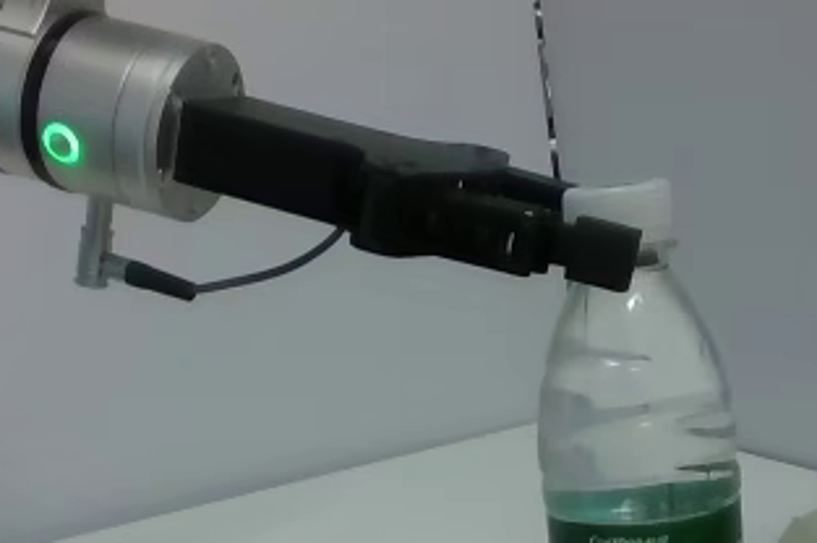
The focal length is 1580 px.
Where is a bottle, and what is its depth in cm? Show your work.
Position in the image: (638, 403)
Edge pixels: (546, 493), (739, 476)
Size in pixels = √((739 − 546)² + (493 − 476)²) = 194 px
Physical size ≈ 5.7 cm
Depth = focal length × physical size ÷ size in pixels = 1580 × 5.7 ÷ 194 = 46.4 cm
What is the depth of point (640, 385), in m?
0.452
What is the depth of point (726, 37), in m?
0.778
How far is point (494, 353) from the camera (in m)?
0.966
